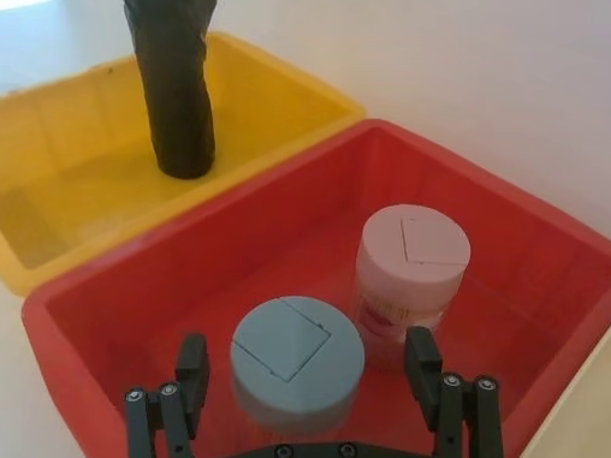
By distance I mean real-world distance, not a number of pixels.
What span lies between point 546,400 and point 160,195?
0.903ft

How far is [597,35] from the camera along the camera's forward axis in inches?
11.00

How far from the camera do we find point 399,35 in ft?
1.20

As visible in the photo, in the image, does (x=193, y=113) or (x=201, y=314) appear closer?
(x=201, y=314)

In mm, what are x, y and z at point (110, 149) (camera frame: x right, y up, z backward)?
(-159, 65, -380)

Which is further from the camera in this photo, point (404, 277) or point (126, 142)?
point (126, 142)

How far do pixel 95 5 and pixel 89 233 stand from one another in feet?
1.39

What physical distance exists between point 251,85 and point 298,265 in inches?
6.56

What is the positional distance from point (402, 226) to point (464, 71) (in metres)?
0.17

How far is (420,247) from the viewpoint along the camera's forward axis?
21.7 cm

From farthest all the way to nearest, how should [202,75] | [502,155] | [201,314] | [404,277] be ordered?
[502,155] → [202,75] → [201,314] → [404,277]

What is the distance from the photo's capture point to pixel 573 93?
30.2 centimetres

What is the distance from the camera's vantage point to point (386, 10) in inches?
14.26

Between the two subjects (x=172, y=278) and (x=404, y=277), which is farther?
(x=172, y=278)

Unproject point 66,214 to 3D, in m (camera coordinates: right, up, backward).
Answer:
(-0.169, 0.010, -0.327)

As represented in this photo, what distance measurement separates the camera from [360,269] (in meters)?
0.22

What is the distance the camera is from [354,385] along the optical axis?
168mm

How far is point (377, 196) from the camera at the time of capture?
0.34 meters

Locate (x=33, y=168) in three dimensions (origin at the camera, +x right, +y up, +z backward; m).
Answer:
(-0.203, 0.045, -0.344)

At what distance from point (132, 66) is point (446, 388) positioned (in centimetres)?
32.6

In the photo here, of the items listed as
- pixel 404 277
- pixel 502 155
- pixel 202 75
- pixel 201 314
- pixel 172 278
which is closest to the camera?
pixel 404 277

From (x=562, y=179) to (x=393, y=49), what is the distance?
6.16 inches

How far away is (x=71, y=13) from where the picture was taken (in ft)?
1.89
